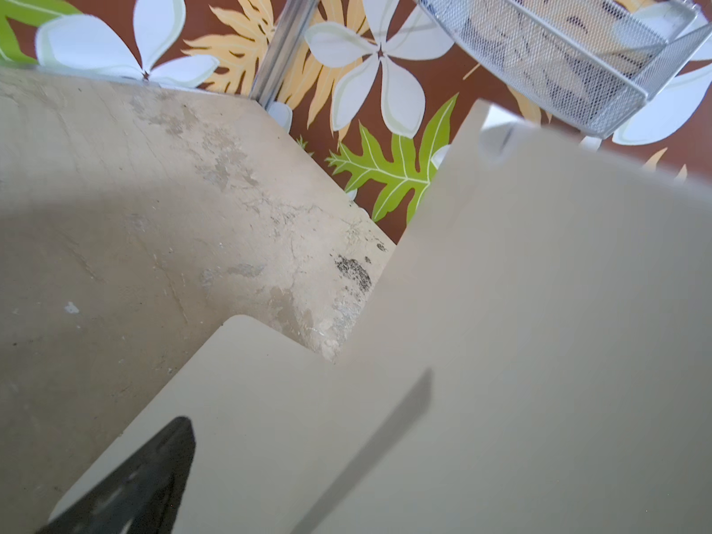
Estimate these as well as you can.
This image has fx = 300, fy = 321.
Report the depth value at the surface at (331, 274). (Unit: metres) 0.359 meters
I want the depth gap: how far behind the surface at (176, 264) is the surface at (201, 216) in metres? 0.047 meters
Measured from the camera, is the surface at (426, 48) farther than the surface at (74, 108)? yep
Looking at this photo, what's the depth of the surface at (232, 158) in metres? 0.378 meters
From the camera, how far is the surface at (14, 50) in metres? 0.275 meters
